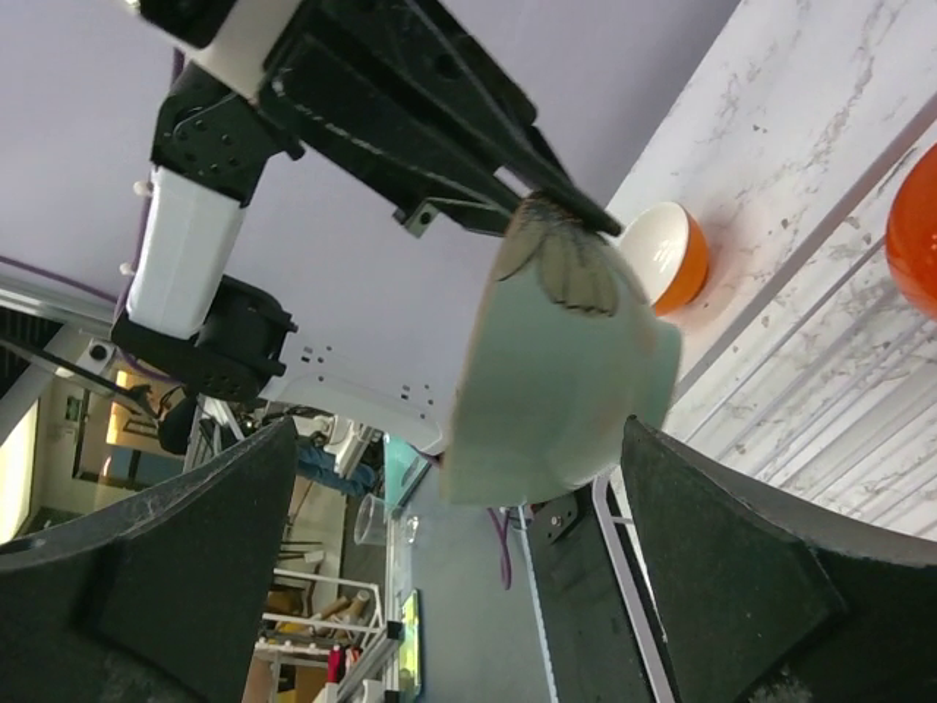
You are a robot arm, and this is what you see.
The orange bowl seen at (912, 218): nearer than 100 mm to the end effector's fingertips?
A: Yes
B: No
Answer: B
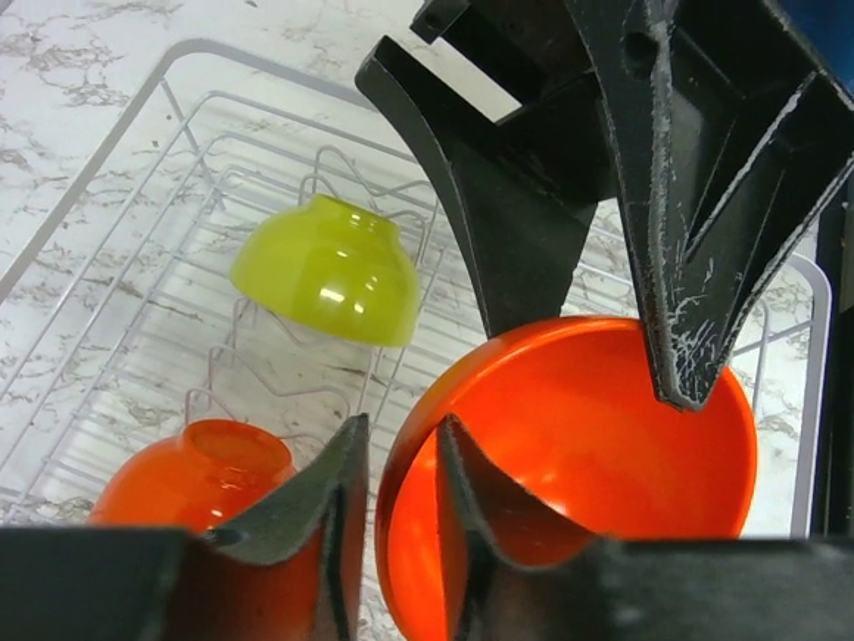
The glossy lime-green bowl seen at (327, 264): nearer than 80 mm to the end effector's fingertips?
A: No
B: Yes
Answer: A
